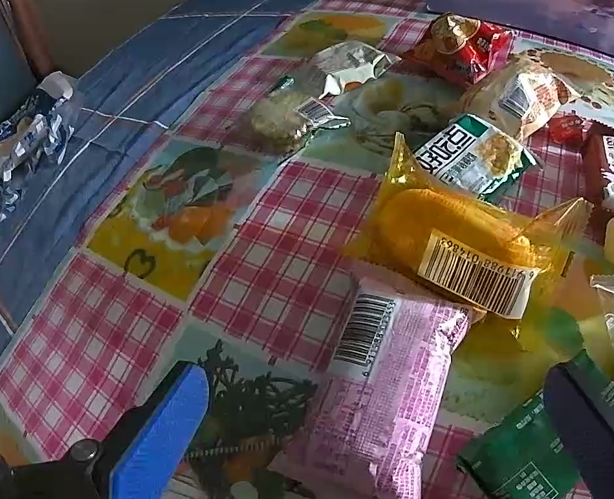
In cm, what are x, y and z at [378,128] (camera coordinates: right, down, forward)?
(5.0, -8.7, 27.1)

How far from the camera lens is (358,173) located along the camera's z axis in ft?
0.82

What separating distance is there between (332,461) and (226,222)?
162 millimetres

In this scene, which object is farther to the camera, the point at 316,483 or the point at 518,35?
the point at 518,35

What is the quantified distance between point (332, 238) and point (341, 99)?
0.14m

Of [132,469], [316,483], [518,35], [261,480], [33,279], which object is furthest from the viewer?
[518,35]

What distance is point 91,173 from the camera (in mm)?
322

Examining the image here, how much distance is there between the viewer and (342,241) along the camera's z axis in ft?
0.73

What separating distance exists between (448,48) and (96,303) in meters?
0.32

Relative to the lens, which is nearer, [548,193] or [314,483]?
[314,483]

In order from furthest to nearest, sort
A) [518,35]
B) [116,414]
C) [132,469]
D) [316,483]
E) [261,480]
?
1. [518,35]
2. [116,414]
3. [261,480]
4. [316,483]
5. [132,469]

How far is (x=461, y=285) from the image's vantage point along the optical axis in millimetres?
158

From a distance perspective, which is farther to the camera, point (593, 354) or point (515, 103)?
point (515, 103)

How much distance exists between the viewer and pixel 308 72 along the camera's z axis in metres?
0.31

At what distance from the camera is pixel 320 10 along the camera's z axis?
0.42 metres

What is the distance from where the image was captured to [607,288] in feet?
0.47

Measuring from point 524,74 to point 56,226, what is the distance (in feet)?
1.25

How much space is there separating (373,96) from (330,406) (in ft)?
0.79

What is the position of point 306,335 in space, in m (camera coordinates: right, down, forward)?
(-0.001, 0.043, 0.195)

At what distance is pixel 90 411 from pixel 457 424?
0.648 ft

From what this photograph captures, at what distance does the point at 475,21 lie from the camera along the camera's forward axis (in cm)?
26.4

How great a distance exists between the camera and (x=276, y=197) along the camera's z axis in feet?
0.83

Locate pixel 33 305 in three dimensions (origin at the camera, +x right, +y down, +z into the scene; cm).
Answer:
(-21.3, 4.1, 25.0)
